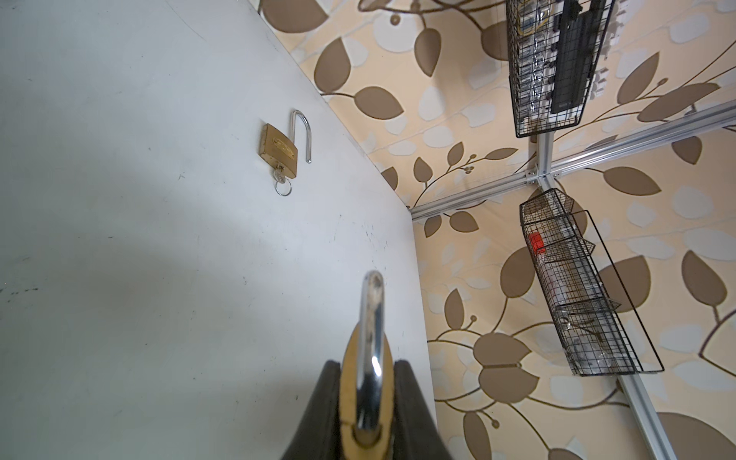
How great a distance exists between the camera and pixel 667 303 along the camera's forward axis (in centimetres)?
54.6

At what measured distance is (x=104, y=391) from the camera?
0.514 ft

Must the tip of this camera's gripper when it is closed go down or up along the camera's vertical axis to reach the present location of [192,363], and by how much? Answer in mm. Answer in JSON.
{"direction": "down", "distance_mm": 47}

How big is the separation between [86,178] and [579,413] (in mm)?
853

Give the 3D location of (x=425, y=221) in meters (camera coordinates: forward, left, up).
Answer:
(0.921, -0.209, 0.028)

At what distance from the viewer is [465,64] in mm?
506

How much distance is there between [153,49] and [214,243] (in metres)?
0.177

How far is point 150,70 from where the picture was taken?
22.9cm

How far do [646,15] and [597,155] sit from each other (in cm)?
33.7

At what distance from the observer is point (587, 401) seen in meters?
0.553

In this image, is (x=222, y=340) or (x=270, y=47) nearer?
(x=222, y=340)

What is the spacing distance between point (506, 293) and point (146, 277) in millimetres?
766

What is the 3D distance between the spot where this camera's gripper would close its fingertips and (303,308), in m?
0.244

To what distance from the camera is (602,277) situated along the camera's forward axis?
0.610 metres

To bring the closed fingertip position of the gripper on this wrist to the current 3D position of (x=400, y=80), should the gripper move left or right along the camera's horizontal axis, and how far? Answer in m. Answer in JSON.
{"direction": "right", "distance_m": 0.069}

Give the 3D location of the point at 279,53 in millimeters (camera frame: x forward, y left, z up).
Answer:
(417, 143, 269)

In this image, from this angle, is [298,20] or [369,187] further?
[369,187]

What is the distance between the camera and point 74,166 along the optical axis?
170 mm

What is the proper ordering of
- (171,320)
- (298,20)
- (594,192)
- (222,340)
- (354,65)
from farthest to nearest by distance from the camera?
(594,192), (354,65), (298,20), (222,340), (171,320)

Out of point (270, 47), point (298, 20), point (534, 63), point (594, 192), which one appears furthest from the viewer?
point (594, 192)

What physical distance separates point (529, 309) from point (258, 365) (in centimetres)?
67.7

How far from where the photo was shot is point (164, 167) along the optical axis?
8.61 inches

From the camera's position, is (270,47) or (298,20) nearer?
(270,47)

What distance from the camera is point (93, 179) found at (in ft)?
0.580

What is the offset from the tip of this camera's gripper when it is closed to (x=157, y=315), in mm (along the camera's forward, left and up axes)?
(95, 154, -8)

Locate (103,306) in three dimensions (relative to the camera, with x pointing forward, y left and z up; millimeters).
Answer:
(165, 171, -46)

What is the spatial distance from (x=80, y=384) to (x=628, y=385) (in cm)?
81.2
